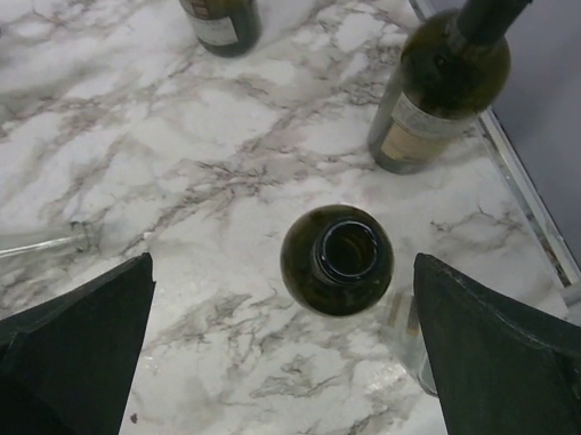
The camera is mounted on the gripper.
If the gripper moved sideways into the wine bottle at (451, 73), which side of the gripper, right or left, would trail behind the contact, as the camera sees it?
left
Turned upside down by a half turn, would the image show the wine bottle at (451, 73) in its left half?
yes
